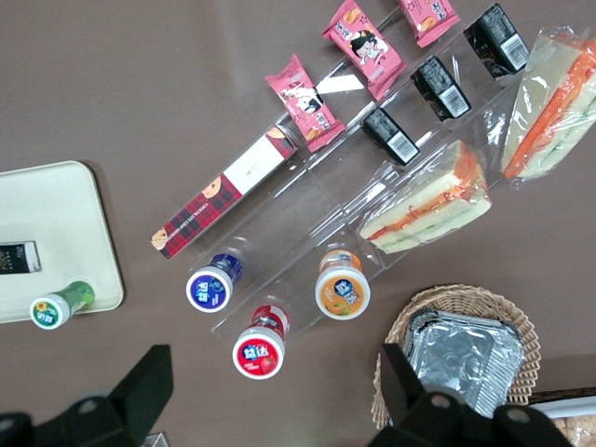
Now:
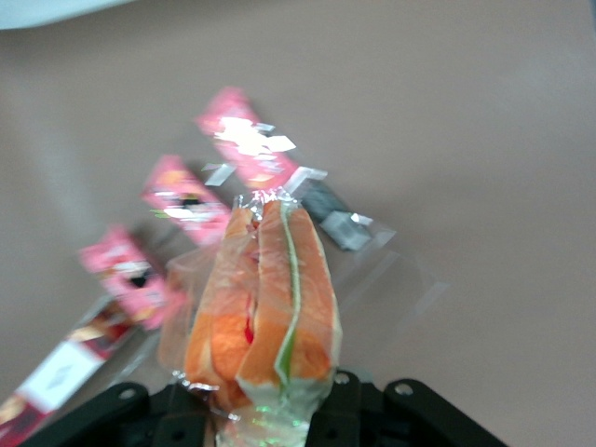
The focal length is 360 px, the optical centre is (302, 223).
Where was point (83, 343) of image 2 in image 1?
[273, 139]
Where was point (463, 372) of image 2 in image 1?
[565, 232]
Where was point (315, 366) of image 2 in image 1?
moved
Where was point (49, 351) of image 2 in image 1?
[214, 173]
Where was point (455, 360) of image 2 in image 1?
[560, 220]
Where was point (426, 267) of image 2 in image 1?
hidden
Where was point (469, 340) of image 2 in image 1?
[577, 203]
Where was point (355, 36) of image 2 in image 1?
out of view
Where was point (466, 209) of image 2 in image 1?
out of view
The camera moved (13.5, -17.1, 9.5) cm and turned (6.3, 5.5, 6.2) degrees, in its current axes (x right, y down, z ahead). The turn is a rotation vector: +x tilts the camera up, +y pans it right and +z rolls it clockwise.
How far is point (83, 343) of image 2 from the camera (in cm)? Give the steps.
Same point in image 1: (273, 139)
Lens distortion: small
Corrected for the turn = (273, 139) rotated by (-6.3, -5.5, -6.2) degrees = (232, 184)
Parallax in y = 184 − 343 = -159 px
Pixels from centre = 184 − 223 = -39 px
Depth = (focal length × move down − pixels from centre × move ahead) / parallax = (360 × (-17.1) − (-39) × 9.5) / (-159) = (-6156 − (-370.5)) / (-159) = -5785.5 / (-159) = 36.4 cm
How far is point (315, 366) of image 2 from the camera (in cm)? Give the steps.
Same point in image 1: it moved, so can't triangulate
Depth ≈ 10.8 cm
